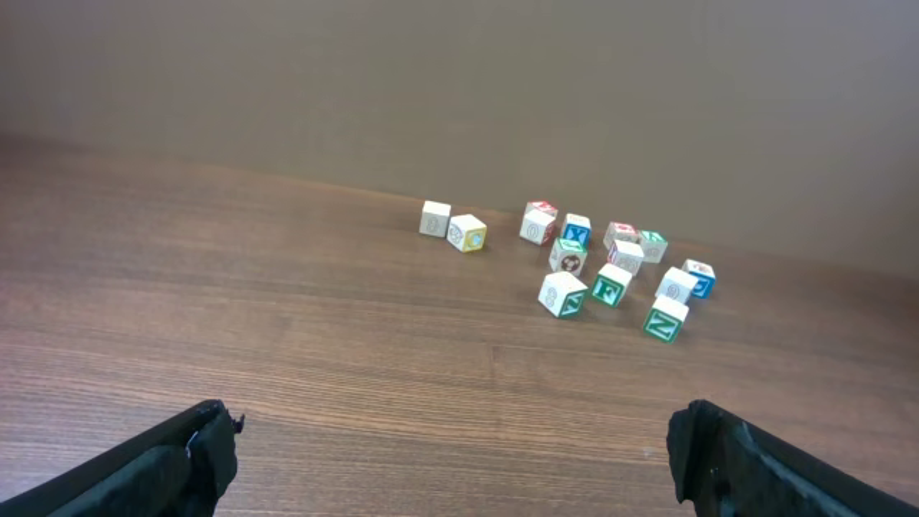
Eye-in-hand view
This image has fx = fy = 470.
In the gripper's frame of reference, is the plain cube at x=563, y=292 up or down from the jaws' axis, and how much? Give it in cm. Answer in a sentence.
Go 14.8 centimetres down.
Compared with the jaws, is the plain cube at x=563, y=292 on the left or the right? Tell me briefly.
Right, no doubt.
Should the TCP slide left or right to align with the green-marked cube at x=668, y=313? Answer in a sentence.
For the green-marked cube at x=668, y=313, it's right.
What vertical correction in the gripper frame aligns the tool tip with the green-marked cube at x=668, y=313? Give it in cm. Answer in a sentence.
Move the gripper 16.4 centimetres down.
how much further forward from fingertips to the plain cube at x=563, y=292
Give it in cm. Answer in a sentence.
The plain cube at x=563, y=292 is 30.9 centimetres ahead.
